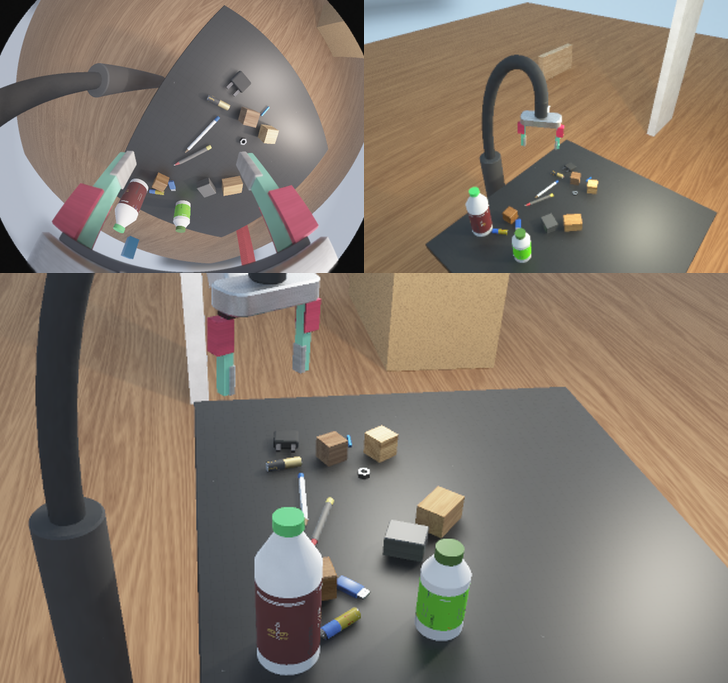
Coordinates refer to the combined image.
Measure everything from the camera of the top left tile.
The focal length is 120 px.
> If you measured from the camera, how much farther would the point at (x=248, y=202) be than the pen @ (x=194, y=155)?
79 millimeters.
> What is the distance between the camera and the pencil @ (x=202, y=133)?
281 millimeters.
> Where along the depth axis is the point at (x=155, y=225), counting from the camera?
1668 millimeters.
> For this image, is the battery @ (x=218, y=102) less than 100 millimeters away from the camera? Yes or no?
No.
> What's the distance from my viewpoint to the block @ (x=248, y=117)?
229 millimeters.
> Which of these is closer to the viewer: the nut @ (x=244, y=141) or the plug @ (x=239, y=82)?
The plug.
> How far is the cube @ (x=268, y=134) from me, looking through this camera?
237 millimeters.
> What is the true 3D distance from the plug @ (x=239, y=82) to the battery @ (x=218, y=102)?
64 millimeters.
